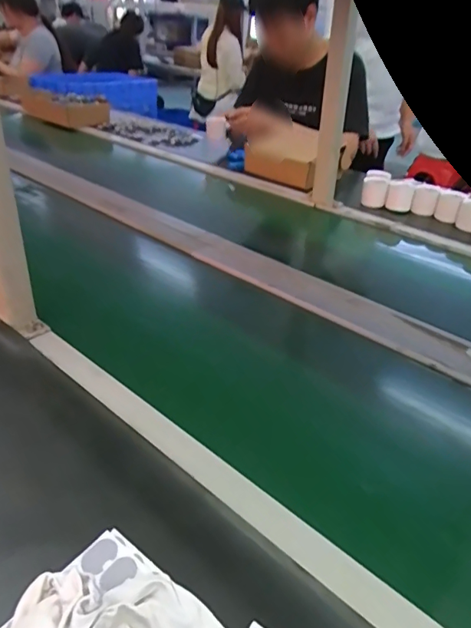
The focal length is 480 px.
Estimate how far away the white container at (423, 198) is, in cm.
110.7
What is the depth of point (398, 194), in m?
1.092
